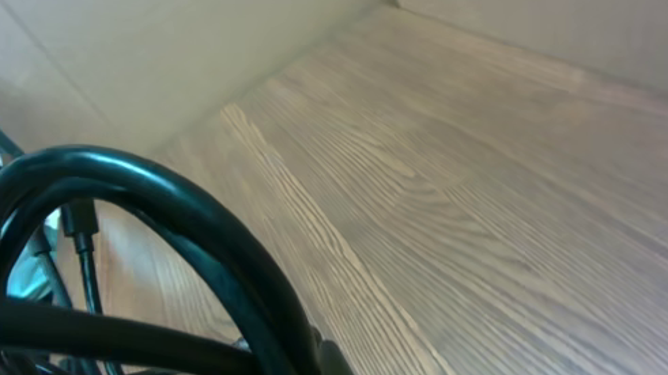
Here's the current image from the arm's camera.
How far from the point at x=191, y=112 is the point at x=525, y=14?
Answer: Approximately 61.5 centimetres.
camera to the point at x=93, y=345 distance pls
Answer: About 6.6 centimetres.
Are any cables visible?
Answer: Yes, there are black cables at the left side of the photo.
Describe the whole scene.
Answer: A mostly bare wood-grain surface fills much of the view, with plain pale walls or panels along its far edges. Thick black cables or tubes curve through the lower left, close to the camera, with a thinner black cable and connector behind them.
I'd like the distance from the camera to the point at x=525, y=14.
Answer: Around 62.7 centimetres.
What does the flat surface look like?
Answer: It is a brownish surface with a wood-grain pattern.
